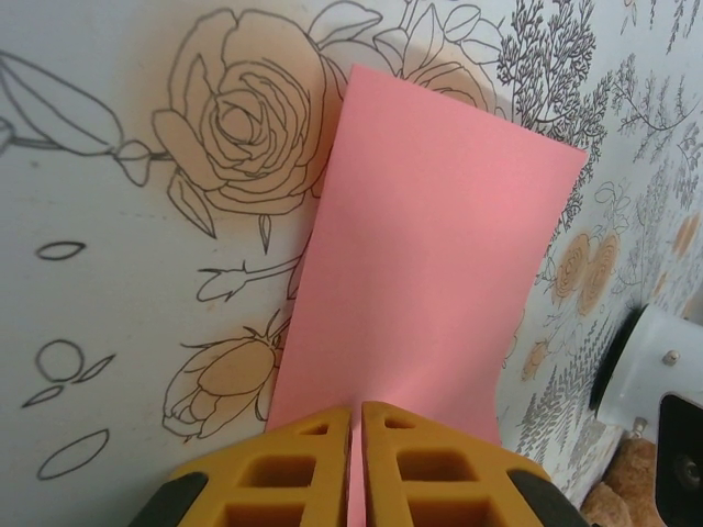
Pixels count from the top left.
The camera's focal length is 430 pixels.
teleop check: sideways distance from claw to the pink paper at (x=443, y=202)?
Right: 16 mm

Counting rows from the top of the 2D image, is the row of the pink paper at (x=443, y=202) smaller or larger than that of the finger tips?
Smaller

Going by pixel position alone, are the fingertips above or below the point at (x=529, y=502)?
Above

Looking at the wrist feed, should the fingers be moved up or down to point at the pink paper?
Up

